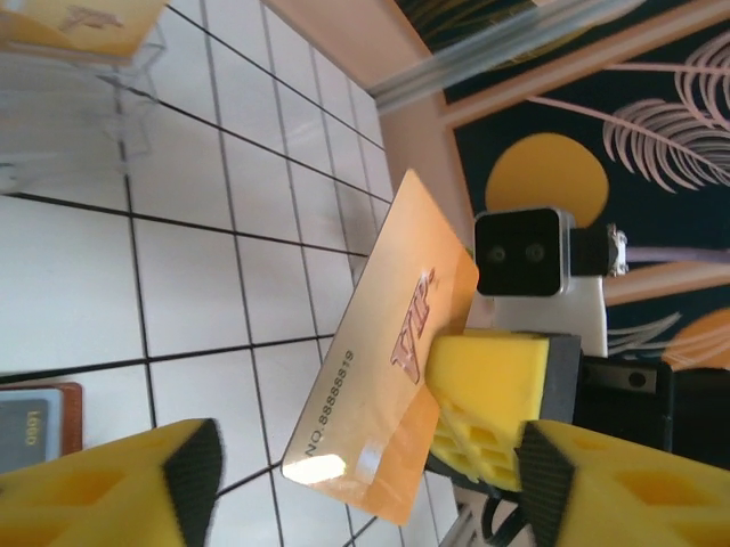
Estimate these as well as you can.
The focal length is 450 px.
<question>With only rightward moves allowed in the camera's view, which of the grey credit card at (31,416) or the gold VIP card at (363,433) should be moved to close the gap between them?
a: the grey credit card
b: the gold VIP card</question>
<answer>a</answer>
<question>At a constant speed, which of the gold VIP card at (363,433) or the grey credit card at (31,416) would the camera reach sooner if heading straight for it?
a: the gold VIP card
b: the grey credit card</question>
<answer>a</answer>
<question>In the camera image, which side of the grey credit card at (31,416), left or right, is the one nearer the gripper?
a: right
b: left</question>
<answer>a</answer>
